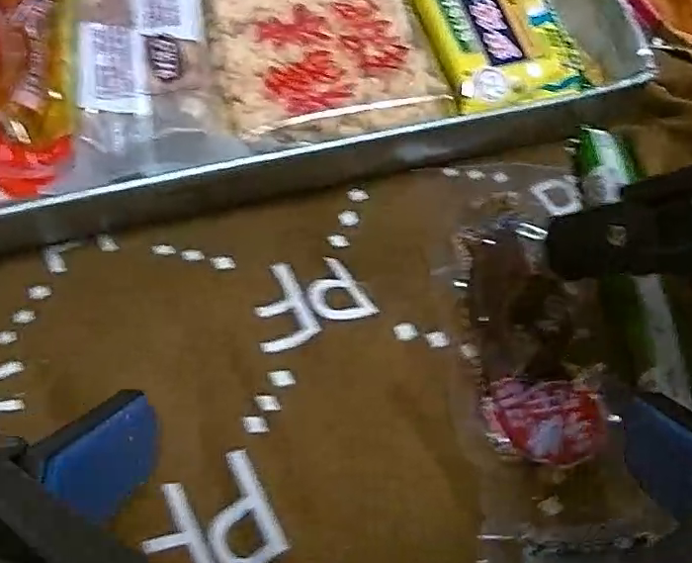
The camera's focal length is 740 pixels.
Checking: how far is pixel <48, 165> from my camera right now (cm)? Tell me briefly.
The distance between the lens and pixel <48, 165> is 19.3 centimeters.
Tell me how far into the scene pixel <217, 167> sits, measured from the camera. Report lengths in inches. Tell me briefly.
From the lens, pixel <217, 167> is about 7.8 inches away.
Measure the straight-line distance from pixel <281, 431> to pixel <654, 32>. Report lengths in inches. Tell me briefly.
The segment joining pixel <281, 431> and pixel <654, 32> has a length of 9.4 inches.
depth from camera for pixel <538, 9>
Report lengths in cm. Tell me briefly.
From where the picture was taken, pixel <538, 9> is about 25.2 centimeters away.
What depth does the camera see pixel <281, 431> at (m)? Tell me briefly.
The z-distance from the camera to pixel <281, 431> is 0.170 meters.
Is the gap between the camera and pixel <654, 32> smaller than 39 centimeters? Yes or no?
Yes.
